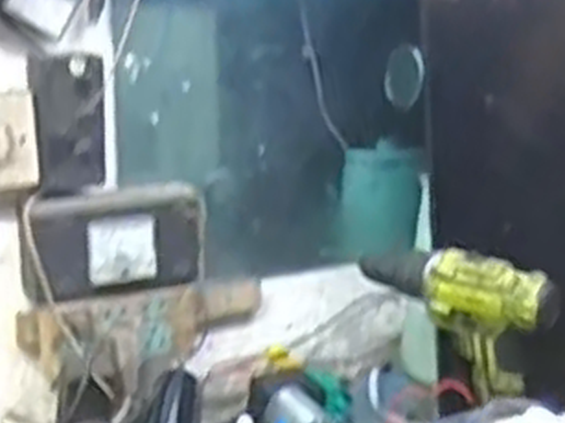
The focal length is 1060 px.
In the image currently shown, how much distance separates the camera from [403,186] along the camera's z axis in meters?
1.302

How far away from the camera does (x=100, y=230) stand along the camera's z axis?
1.023 metres

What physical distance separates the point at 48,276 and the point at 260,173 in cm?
28.3

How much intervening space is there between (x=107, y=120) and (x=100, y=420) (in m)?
0.289

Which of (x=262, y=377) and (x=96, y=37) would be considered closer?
(x=96, y=37)

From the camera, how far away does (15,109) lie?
0.992 meters

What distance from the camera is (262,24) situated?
113.7 centimetres

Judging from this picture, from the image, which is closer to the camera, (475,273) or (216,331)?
(475,273)

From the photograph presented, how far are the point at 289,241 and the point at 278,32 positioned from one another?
24.5cm

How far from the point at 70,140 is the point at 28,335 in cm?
20.6

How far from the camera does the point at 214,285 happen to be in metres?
1.168

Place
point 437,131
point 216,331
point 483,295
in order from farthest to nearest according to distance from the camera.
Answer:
1. point 216,331
2. point 437,131
3. point 483,295

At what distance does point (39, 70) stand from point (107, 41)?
0.266 feet

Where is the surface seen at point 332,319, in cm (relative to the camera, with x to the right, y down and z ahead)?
(5.9, 12.7, 126.5)

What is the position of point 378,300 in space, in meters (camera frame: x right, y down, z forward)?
(0.116, 0.108, 1.298)

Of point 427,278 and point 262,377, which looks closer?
point 427,278

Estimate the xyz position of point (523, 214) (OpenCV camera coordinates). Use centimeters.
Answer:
(24.8, 0.2, 110.4)

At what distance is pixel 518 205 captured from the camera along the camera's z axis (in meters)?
1.109

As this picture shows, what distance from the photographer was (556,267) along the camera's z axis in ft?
3.517

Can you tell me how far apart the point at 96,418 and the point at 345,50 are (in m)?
0.520

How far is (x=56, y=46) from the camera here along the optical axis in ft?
3.350

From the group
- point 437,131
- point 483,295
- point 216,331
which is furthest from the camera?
point 216,331

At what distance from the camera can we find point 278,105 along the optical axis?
3.834 ft
